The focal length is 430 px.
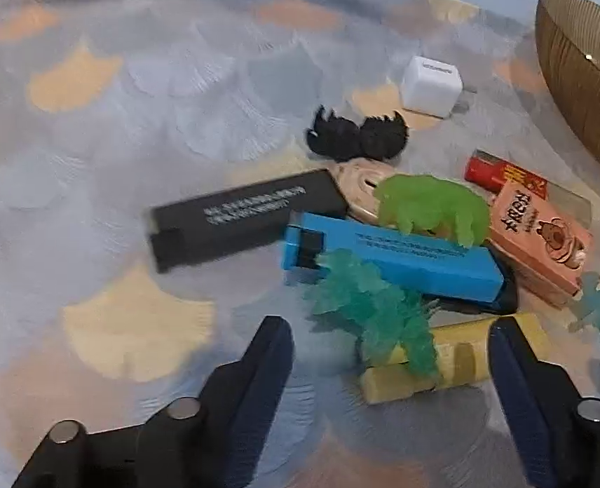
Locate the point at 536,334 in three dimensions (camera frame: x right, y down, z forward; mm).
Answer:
(92, 38, 150)

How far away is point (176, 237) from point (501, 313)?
12.9 cm

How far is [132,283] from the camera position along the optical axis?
0.491 feet

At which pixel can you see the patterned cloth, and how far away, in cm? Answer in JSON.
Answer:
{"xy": [113, 139], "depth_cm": 18.3}

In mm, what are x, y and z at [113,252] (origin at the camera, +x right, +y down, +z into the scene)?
(-72, 4, 155)

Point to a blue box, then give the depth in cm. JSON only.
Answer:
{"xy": [393, 259], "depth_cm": 14.1}

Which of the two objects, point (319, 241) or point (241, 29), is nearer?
point (319, 241)

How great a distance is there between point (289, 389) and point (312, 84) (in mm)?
157

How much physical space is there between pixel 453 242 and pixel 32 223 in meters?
0.169

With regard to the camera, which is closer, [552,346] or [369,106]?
[552,346]

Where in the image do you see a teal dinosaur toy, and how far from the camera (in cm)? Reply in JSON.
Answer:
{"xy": [379, 308], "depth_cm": 12.3}

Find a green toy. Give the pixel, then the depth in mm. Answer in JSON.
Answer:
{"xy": [435, 206], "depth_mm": 151}

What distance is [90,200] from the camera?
0.543 feet

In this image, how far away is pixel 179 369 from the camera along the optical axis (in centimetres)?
13.6

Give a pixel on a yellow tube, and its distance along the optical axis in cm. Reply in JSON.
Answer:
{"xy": [456, 360], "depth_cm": 13.9}

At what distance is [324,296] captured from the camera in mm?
126

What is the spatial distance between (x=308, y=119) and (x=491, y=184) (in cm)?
10.0

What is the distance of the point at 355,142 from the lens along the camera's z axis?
0.624 ft

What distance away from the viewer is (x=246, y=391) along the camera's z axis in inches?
3.37

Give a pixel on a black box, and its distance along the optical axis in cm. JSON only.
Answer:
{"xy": [246, 217], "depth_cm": 16.0}

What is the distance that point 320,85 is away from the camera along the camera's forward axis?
224mm

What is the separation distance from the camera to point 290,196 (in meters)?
0.169
